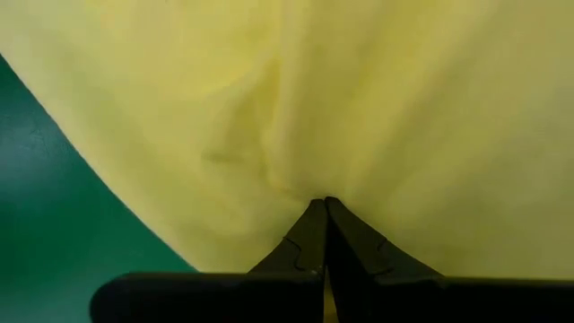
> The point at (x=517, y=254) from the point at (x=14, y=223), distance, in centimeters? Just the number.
22.8
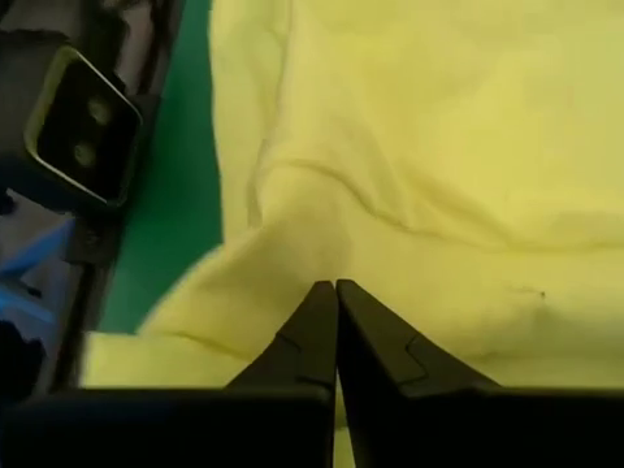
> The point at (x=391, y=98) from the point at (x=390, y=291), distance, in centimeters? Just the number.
7.6
